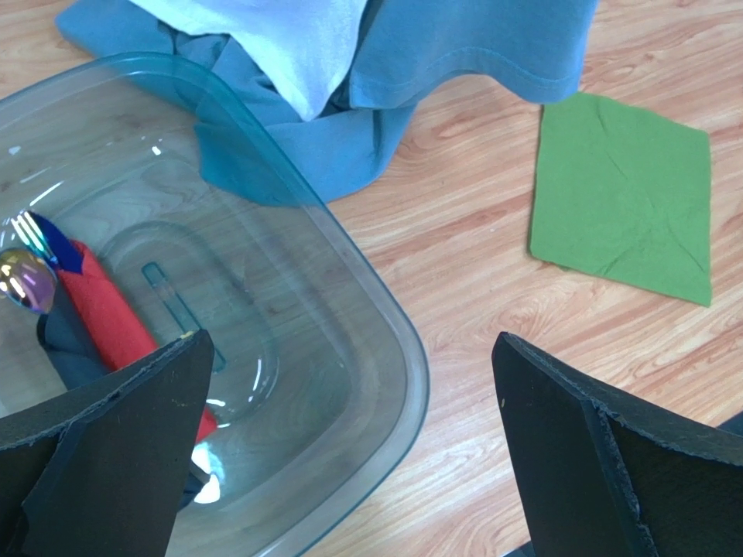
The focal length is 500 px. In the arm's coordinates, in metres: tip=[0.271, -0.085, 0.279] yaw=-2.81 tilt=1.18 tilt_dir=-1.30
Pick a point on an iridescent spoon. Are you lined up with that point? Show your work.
Iridescent spoon: pixel (22, 271)
Where the gripper would land if it went straight down: (305, 403)
Gap right in the picture ≈ -0.215 m
Gap up in the picture ≈ 0.088 m
Picture right, in the arm's axes = (cos(yaw), sin(yaw)) = (cos(-2.81), sin(-2.81)) = (-0.946, -0.326)
Picture up, in the arm's axes = (-sin(yaw), cos(yaw)) = (0.326, -0.946)
Move = gap right * picture right + gap up * picture up = -0.215 * (-0.946, -0.326) + 0.088 * (0.326, -0.946) = (0.232, -0.013) m
Goal = tip + move = (0.271, -0.085) + (0.232, -0.013) = (0.503, -0.098) m
Length of the move = sqrt(0.232^2 + (-0.013)^2) = 0.232 m
Lined up (within 0.02 m)? 0.232 >= 0.02, so no
